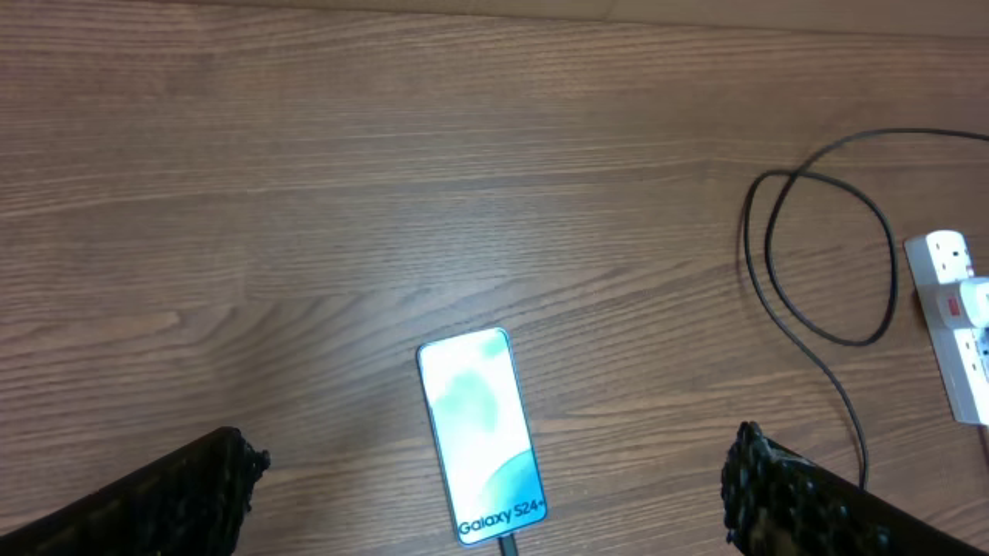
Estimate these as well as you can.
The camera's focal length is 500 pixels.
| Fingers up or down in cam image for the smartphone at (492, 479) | down |
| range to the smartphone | 15.6 inches |
